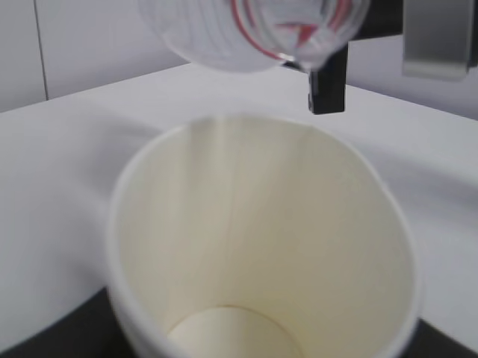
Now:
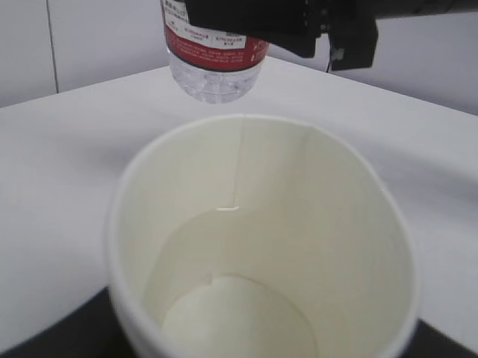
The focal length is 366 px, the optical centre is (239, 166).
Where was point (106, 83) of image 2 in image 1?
[96, 90]
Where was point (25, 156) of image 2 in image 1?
[13, 164]
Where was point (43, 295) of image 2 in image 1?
[32, 304]
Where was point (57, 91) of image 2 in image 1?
[47, 98]
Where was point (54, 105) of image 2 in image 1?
[44, 112]
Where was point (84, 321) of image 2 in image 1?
on the gripper
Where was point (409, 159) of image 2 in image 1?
[399, 161]
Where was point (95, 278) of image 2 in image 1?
[85, 286]
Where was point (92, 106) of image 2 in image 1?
[82, 112]
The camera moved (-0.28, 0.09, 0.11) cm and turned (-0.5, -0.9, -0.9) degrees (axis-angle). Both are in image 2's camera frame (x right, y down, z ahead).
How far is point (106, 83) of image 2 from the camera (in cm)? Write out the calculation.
Match in image 1: (96, 90)
Lens distortion: small
With the camera's turn undone = (96, 90) rotated by (0.5, 0.9, 0.9) degrees = (104, 85)
Disparity in x = 104 - 106 = -2 px, too small to triangulate
Depth by eye ~ 44.1 cm
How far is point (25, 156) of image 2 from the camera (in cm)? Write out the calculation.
Match in image 1: (13, 164)
Lens distortion: small
With the camera's turn undone = (13, 164) rotated by (0.5, 0.9, 0.9) degrees = (21, 157)
Disparity in x = 21 - 25 = -4 px, too small to triangulate
Depth by eye ~ 28.7 cm
